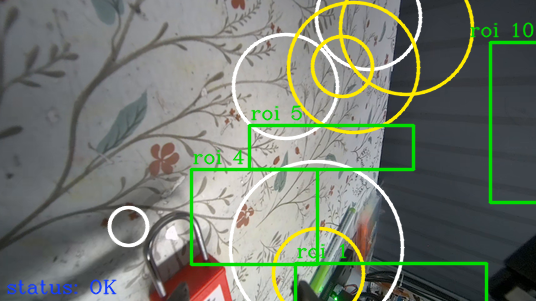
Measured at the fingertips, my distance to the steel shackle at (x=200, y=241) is 0.039m.
